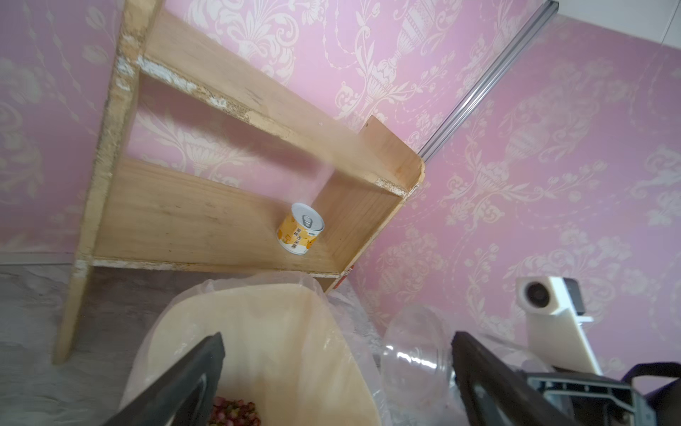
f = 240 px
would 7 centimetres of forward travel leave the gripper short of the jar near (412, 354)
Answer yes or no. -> No.
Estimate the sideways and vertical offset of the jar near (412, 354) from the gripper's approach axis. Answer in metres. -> You'd move 0.046 metres right and 0.054 metres down.
